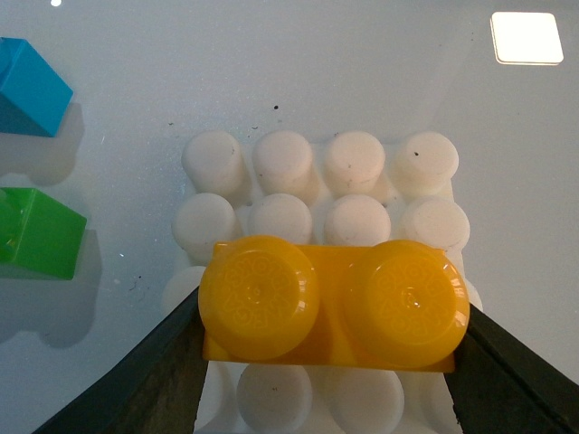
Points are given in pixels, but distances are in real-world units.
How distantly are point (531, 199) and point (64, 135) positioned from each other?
0.245 m

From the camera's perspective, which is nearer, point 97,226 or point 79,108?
point 97,226

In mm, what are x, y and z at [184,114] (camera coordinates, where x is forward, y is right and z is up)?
(200, -58, 60)

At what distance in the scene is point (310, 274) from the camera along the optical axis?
0.076 m

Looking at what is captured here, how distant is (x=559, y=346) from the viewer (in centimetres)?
15.1

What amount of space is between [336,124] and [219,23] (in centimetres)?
10.3

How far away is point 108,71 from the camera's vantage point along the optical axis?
0.696ft

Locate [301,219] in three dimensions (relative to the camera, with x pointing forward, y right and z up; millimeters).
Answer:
(145, 5, 1)

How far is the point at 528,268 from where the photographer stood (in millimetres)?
163

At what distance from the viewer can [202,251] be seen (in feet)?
0.473

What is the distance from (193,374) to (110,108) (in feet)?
0.570

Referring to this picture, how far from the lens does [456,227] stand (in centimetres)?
13.9

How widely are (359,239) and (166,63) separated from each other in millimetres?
160

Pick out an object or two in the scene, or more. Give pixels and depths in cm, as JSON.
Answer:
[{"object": "yellow block", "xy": [330, 303], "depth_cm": 8.4}, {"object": "green brick", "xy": [36, 233], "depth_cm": 14.1}, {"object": "white table", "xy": [298, 63], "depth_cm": 20.9}, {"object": "blue brick", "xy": [32, 86], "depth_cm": 17.6}]

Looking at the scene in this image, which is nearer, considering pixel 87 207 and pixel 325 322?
pixel 325 322

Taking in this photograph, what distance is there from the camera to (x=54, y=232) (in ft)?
0.498

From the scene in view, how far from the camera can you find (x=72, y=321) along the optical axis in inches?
6.39
